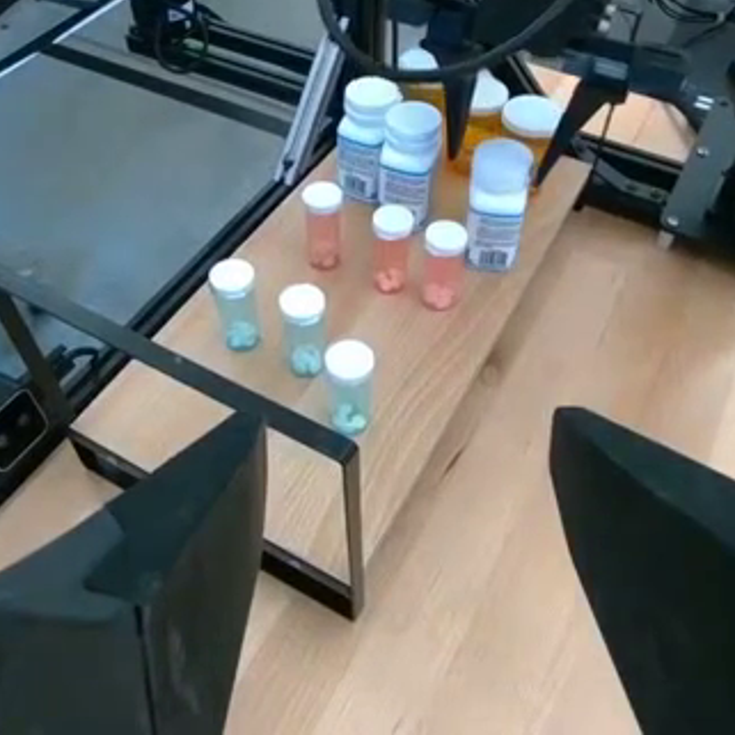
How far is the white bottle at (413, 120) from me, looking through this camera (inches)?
~20.0 in
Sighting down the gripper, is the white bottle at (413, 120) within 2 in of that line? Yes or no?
Yes
